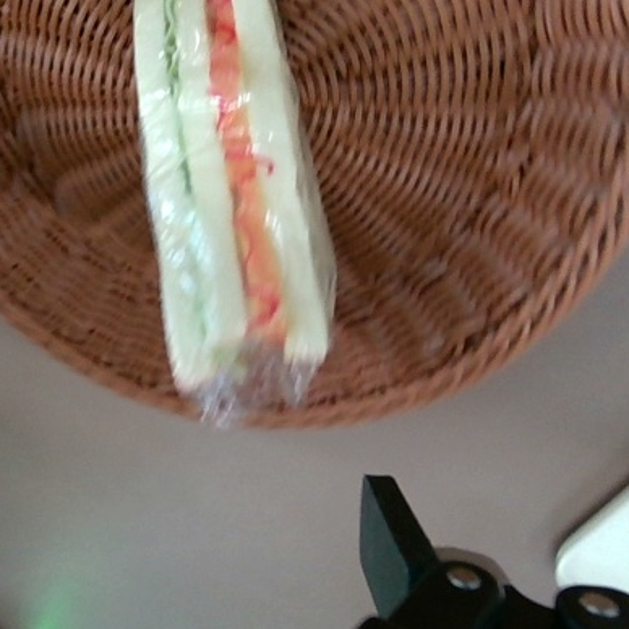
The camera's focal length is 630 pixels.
(1) Should you shift left or right to be lined up with the basket seen at 485,128?
Solution: right
(2) How far from the camera would you say the basket seen at 485,128 is? In cm, please. Roughly is fine.
Solution: 25 cm
(3) How far above or below the gripper's pointing line is the basket seen at 485,128 in the wrist camera image? In cm, please. Roughly is fine.
Solution: 10 cm up
